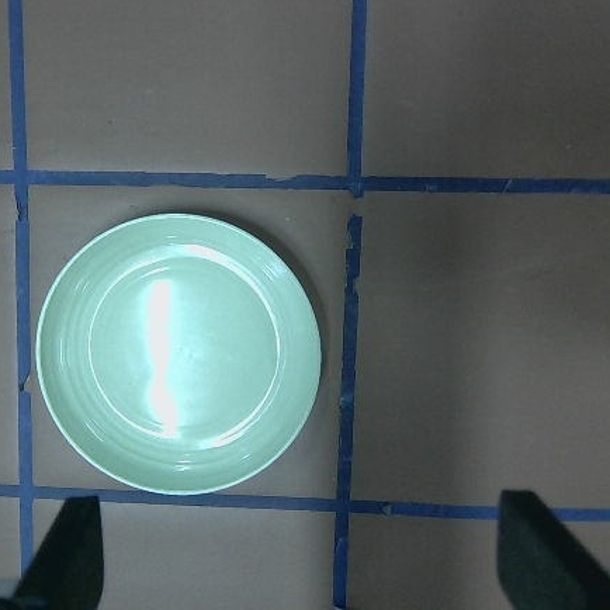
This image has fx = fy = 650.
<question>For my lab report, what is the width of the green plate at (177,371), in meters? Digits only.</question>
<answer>0.21</answer>
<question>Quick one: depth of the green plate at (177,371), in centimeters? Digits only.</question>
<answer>48</answer>
